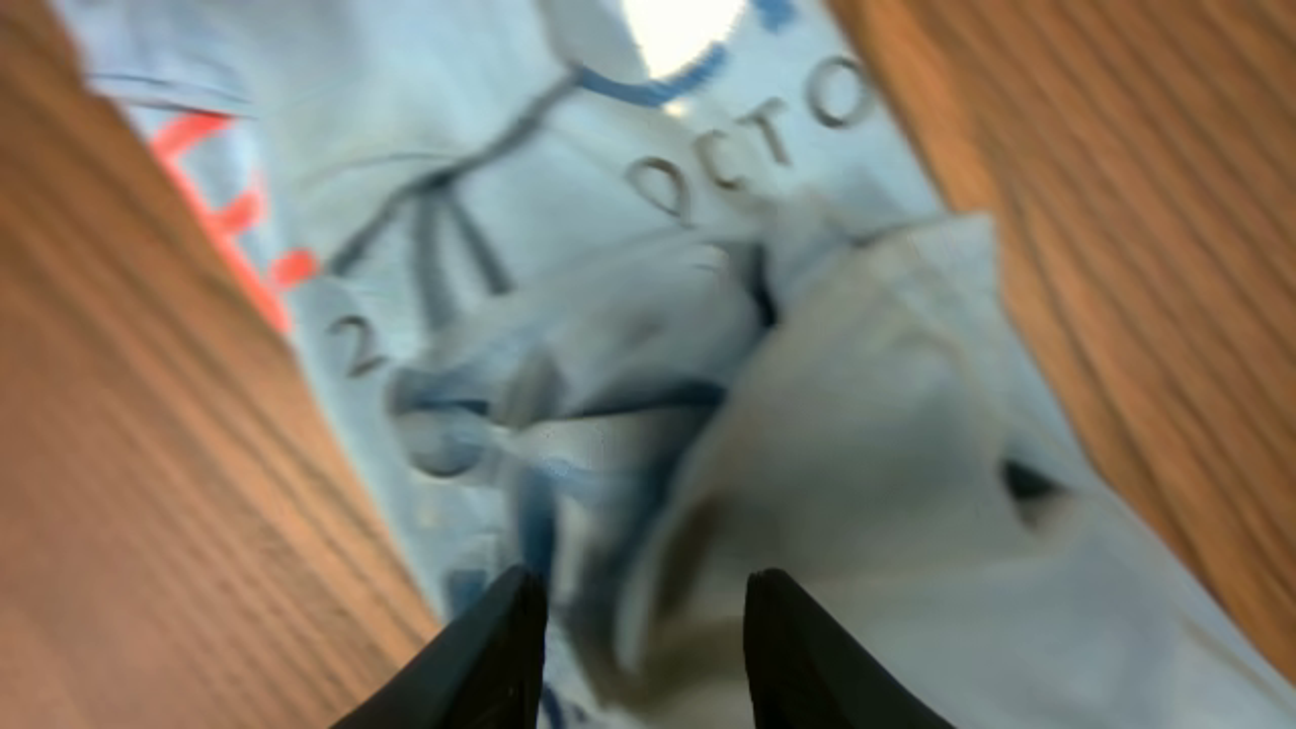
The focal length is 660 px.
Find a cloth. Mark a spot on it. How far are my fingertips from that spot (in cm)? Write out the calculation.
Where the fingertips would meet: pixel (640, 603), depth ≈ 9.5 cm
Cloth: pixel (614, 270), depth ≈ 13.9 cm
Forward = object depth - fingertip depth = 13.9 - 9.5 = 4.4 cm
Right of the fingertips ≈ -0.6 cm
Down from the fingertips ≈ -5.4 cm
Straight-line distance = sqrt(forward^2 + right^2 + down^2) = sqrt(4.4^2 + (-0.6)^2 + (-5.4)^2) = 7.0 cm
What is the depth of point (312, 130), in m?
0.138
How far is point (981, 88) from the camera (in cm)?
14.8
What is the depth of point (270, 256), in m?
0.154
